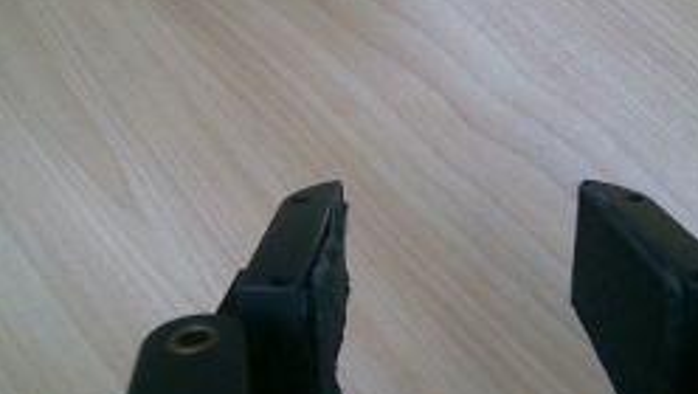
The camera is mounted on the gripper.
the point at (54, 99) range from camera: 0.234m
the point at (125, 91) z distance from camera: 0.230m
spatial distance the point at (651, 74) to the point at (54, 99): 0.214m
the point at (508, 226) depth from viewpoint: 0.200m
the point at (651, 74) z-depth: 0.203m
